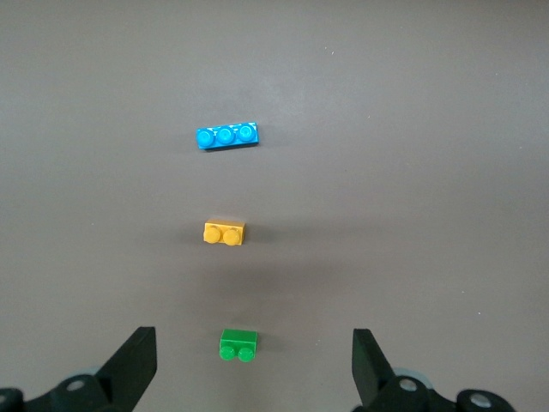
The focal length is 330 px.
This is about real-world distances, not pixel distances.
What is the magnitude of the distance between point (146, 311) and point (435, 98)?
626 millimetres

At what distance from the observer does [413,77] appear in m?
0.544

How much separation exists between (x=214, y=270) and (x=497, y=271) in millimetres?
511

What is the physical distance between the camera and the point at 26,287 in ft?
1.946

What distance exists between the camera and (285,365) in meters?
0.623

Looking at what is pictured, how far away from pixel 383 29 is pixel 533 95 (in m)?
0.275

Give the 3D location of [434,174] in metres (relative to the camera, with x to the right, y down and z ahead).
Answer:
(0.271, -0.060, 0.570)

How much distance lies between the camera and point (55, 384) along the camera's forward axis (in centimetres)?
62.3

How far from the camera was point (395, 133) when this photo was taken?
1.833 ft

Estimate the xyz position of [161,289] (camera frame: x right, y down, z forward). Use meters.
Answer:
(-0.208, 0.144, 0.597)

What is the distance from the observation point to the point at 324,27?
1.738 ft

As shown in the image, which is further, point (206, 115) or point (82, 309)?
point (82, 309)

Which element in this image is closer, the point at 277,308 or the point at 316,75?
the point at 316,75

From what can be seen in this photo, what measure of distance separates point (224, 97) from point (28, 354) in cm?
59.2

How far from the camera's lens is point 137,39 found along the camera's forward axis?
52.9cm

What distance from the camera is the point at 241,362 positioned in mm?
621

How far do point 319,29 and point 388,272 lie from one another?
16.86 inches

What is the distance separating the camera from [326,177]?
0.569 m

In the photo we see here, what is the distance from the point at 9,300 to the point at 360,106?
2.327 feet

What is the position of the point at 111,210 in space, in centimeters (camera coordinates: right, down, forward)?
(-28.8, 0.2, 57.3)

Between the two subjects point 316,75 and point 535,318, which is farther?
point 535,318
